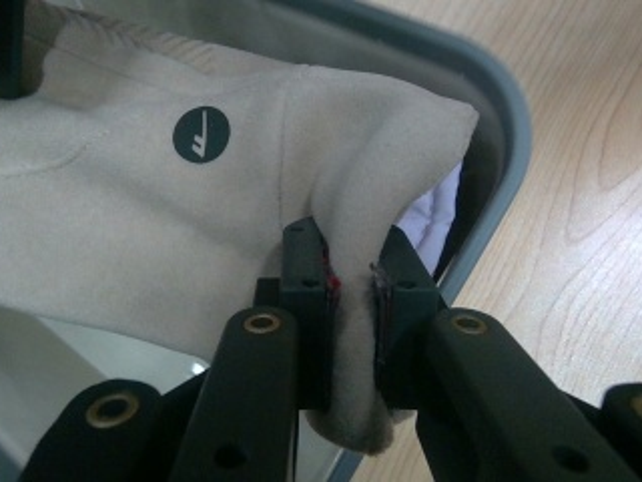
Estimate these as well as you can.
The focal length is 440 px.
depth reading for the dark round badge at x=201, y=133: 125 mm
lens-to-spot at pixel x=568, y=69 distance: 215 mm
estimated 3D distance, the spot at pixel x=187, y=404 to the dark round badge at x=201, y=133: 84 mm
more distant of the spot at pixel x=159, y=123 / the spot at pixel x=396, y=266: the spot at pixel x=159, y=123
